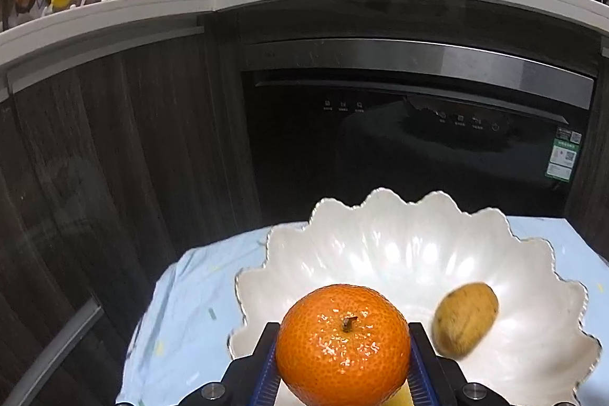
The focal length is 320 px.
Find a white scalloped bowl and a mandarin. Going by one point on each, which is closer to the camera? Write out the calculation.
White scalloped bowl: pixel (412, 252), depth ≈ 33.0 cm
Mandarin: pixel (342, 342), depth ≈ 9.0 cm
Comparison: 9.0 < 33.0
Closer: mandarin
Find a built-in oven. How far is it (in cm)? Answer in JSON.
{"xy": [345, 117], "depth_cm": 50.5}
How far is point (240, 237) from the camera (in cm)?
38.7
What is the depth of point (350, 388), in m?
0.087
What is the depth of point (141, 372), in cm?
22.7
